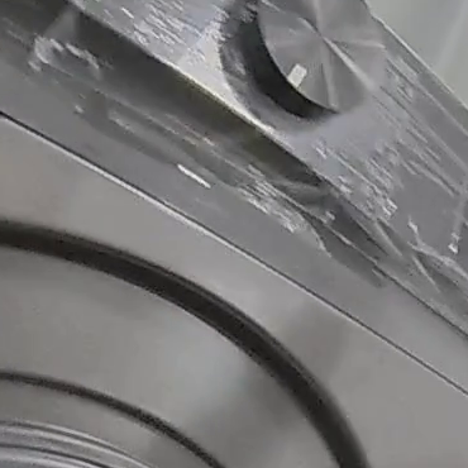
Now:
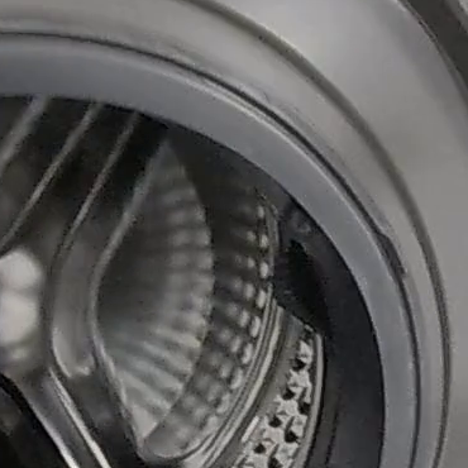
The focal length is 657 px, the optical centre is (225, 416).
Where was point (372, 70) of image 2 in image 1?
[223, 416]
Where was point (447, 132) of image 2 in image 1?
[290, 455]
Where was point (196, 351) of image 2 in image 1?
out of view
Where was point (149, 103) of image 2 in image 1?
out of view
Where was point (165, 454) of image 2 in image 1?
out of view
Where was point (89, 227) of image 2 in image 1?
out of view
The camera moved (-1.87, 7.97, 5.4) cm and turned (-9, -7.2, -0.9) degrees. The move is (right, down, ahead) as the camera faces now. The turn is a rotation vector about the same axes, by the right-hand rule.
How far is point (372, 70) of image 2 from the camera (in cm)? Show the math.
Match in image 1: (223, 416)
Lens distortion: too large to triangulate
Depth by eye ≈ 20.9 cm
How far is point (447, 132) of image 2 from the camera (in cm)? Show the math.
Match in image 1: (290, 455)
Lens distortion: too large to triangulate
Depth by eye ≈ 22.8 cm
